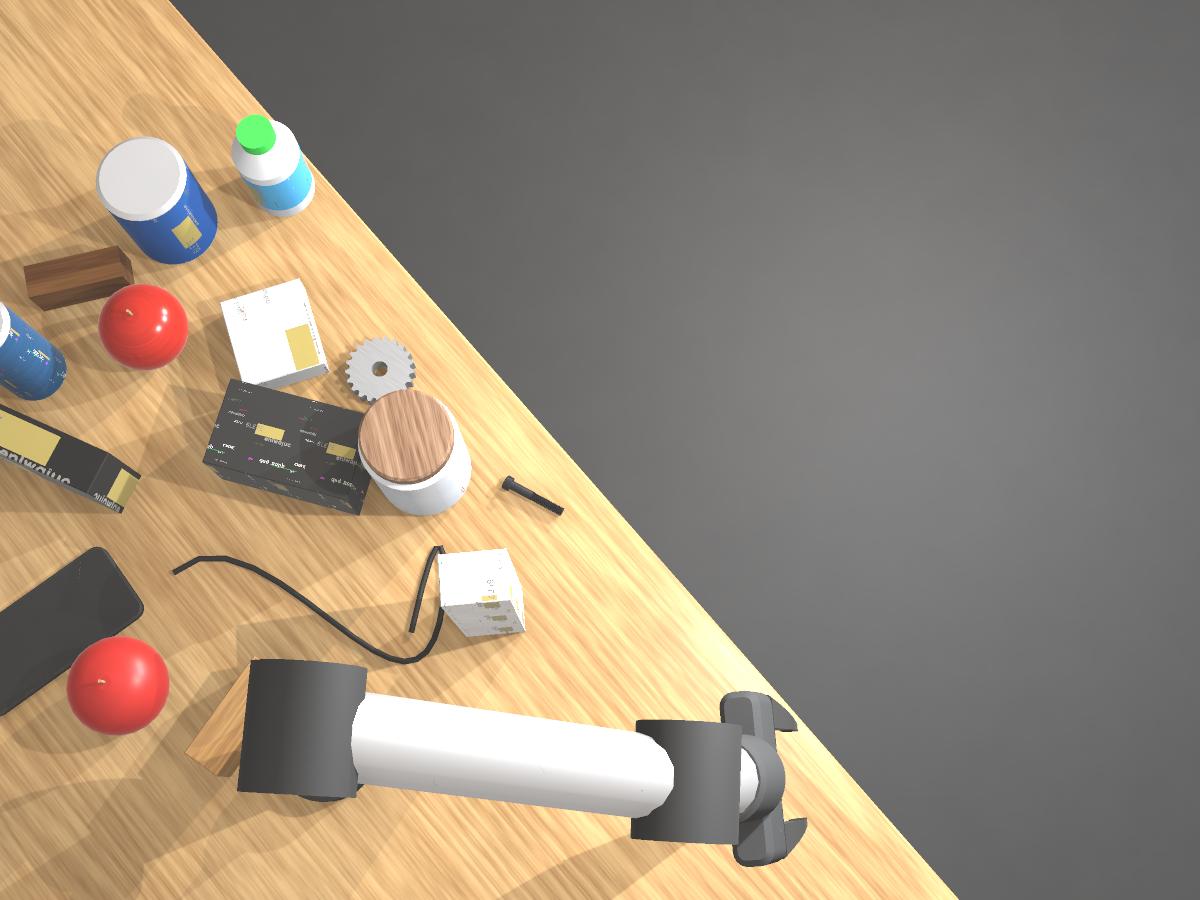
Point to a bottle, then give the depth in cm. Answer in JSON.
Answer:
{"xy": [272, 166], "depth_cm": 124.7}

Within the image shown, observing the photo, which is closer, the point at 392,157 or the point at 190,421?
the point at 190,421

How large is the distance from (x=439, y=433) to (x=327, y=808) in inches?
12.74

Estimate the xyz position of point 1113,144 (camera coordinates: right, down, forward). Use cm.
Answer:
(72.9, -43.4, 213.3)

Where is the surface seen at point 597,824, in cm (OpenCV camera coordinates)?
(-0.2, 30.2, 121.1)

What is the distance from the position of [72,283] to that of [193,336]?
0.356 feet

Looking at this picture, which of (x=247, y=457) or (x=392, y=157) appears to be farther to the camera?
(x=392, y=157)

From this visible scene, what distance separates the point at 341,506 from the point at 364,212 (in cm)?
96.0

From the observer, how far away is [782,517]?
2013mm

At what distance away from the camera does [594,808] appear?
2.568 feet

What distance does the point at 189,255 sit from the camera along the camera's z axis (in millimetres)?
1308

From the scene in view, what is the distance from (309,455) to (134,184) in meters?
0.263

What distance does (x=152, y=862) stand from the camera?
1.206 meters

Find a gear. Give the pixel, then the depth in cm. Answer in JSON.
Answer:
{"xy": [374, 360], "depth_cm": 128.5}

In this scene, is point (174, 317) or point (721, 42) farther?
point (721, 42)

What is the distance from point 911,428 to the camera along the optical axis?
2040mm

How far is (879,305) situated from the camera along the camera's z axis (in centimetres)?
208.0

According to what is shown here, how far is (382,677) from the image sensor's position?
123.9 cm

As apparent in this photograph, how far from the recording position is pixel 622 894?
119.8cm
